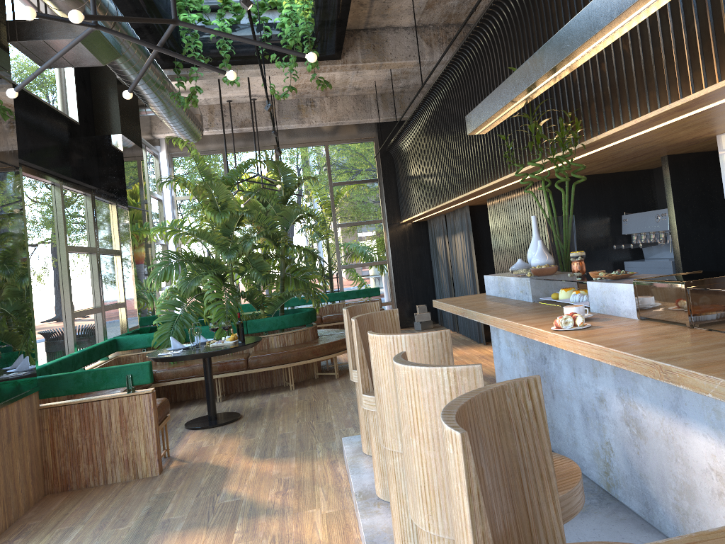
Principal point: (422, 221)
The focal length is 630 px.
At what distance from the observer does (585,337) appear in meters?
2.37

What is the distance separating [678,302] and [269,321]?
6.15 m

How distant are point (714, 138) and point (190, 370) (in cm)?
579

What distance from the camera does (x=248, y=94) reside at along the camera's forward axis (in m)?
10.8

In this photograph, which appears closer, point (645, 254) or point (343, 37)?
point (645, 254)

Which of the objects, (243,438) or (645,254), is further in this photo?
(645,254)

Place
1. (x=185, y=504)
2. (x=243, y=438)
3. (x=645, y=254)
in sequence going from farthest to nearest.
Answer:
1. (x=645, y=254)
2. (x=243, y=438)
3. (x=185, y=504)

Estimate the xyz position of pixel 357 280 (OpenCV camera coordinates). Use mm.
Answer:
(-1274, 1156, 12286)

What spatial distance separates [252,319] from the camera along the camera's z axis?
25.3ft

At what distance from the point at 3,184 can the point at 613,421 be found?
14.1ft

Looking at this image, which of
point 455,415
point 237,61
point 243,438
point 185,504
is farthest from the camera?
point 237,61

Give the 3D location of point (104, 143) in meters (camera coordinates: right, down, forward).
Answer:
(-3.85, -0.95, 7.60)

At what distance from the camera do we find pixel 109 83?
7.66m

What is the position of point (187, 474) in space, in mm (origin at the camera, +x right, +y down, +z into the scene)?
(-1730, 1870, 4644)

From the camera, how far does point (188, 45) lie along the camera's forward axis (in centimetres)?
711

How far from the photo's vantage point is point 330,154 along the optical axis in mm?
12354

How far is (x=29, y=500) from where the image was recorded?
430cm

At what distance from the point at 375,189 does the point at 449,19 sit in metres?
4.80

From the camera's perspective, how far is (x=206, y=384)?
6209 millimetres

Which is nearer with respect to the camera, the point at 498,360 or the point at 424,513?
the point at 424,513

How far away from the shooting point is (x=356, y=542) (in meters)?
3.22

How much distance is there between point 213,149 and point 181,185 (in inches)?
161

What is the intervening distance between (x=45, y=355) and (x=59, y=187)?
1.75m
